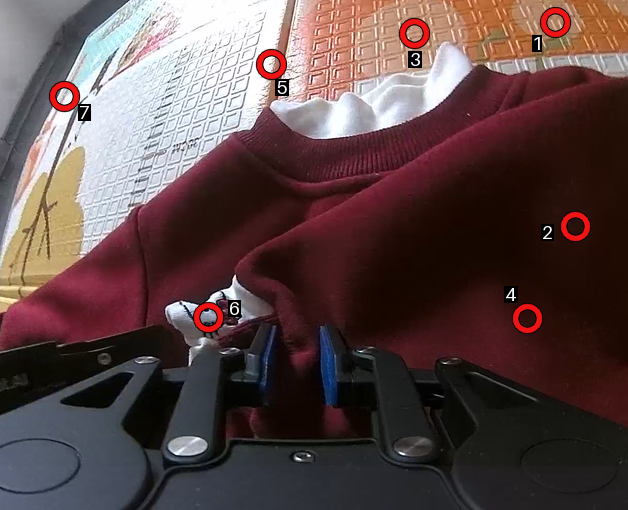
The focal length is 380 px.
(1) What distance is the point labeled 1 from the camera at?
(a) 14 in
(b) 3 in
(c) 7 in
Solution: c
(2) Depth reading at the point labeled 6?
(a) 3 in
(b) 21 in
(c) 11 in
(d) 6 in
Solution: d
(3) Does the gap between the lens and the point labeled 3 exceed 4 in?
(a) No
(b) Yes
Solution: b
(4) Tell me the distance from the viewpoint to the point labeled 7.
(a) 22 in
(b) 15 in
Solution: a
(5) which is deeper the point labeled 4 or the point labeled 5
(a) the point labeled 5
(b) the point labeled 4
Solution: a
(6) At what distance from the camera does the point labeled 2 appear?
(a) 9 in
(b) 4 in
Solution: b
